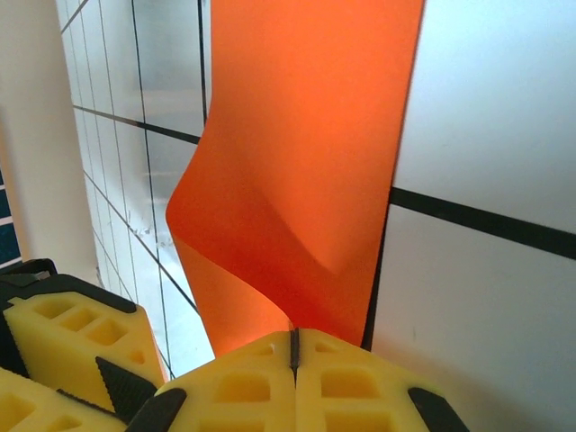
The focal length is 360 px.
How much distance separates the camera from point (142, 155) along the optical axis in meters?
0.25

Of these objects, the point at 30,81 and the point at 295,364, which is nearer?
the point at 295,364

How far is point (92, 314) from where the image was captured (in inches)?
4.70

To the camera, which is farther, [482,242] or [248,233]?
[248,233]

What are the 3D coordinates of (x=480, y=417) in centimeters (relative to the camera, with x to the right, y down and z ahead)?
(3.9, 4.0, 7.1)

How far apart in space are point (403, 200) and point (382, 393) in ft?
0.13

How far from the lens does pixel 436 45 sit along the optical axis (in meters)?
0.07

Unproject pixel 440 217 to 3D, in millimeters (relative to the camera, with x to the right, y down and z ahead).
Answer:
(31, -1, 71)

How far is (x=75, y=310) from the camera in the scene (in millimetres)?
118

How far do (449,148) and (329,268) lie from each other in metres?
0.05

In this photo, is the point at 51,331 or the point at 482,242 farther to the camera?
the point at 51,331

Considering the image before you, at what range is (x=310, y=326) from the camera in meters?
0.11

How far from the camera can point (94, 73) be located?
354 millimetres

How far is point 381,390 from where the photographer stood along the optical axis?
64 millimetres

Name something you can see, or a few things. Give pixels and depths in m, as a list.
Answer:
- sheet (306, 162): 0.099 m

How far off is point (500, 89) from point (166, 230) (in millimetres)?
212

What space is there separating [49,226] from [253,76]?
2.049 ft

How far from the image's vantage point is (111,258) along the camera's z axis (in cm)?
47.9
